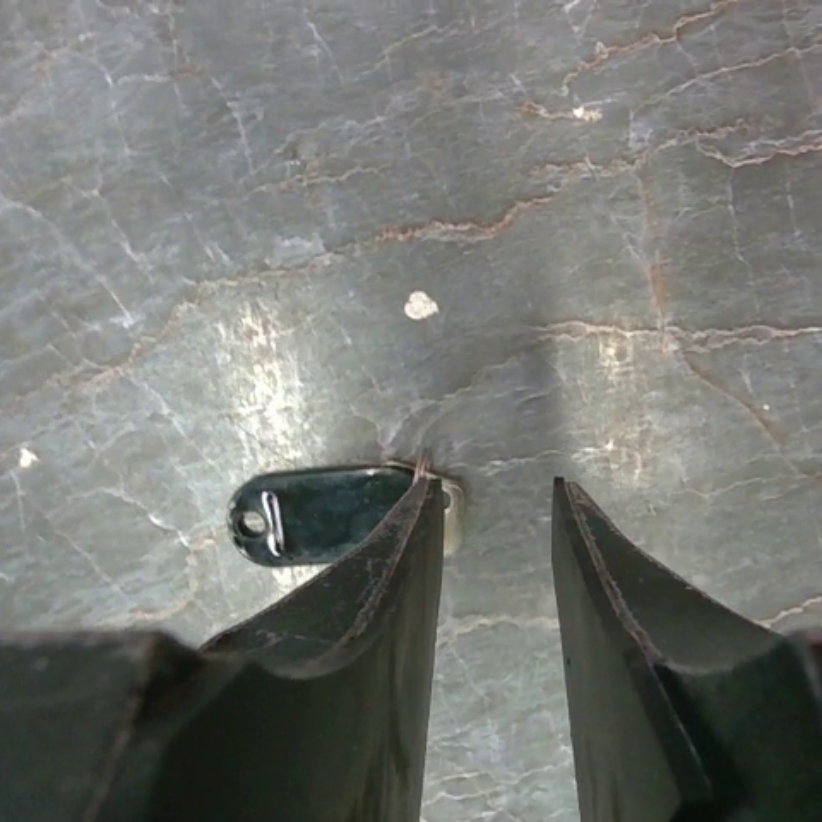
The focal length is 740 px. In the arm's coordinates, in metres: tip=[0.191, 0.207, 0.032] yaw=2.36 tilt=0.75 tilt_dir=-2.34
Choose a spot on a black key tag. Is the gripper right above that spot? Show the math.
Black key tag: at (300, 514)
Where the gripper would land: (499, 474)
Gap right in the image ≈ -0.045 m
Gap up in the image ≈ -0.008 m
Image right, in the arm's axes = (cos(yaw), sin(yaw)) = (cos(2.36), sin(2.36)) = (-0.710, 0.704)
Image up, in the arm's axes = (-sin(yaw), cos(yaw)) = (-0.704, -0.710)
Move = gap right * image right + gap up * image up = -0.045 * (-0.710, 0.704) + (-0.008) * (-0.704, -0.710) = (0.038, -0.026) m
New position = tip + move = (0.191, 0.207) + (0.038, -0.026) = (0.229, 0.181) m
Distance to move = sqrt(0.038^2 + (-0.026)^2) = 0.046 m
Lined up (within 0.02 m)? 0.046 >= 0.02, so no
